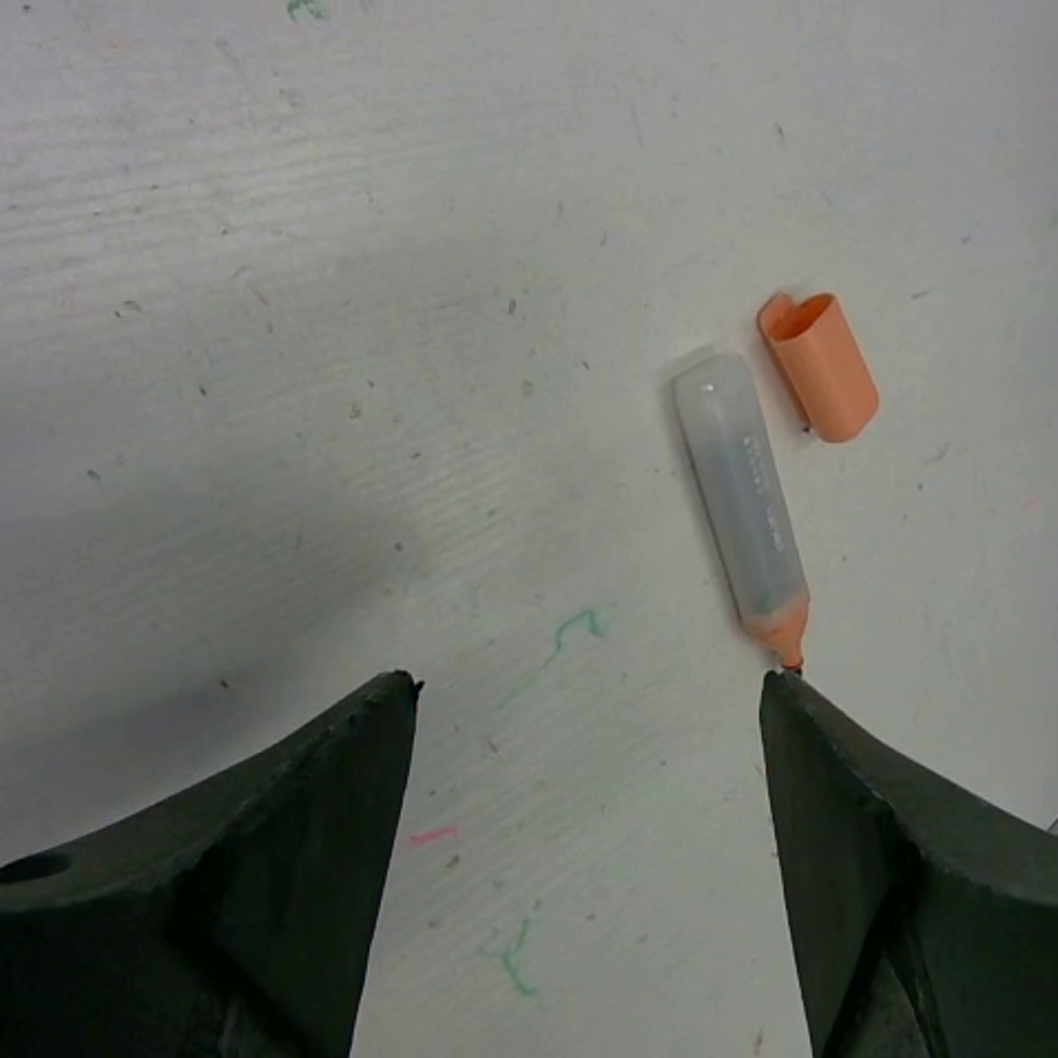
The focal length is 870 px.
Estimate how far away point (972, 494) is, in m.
0.332
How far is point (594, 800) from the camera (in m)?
0.236
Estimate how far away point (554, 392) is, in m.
0.209
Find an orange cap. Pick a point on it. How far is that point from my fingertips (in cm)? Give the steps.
Where the fingertips would meet: pixel (599, 680), depth ≈ 14.8 cm
Orange cap: pixel (813, 344), depth ≈ 23.9 cm
Forward = object depth - fingertip depth = 23.9 - 14.8 = 9.1 cm
Right of the fingertips ≈ 5.4 cm
Down from the fingertips ≈ -7.8 cm
Distance = sqrt(forward^2 + right^2 + down^2) = sqrt(9.1^2 + 5.4^2 + (-7.8)^2) = 13.1 cm
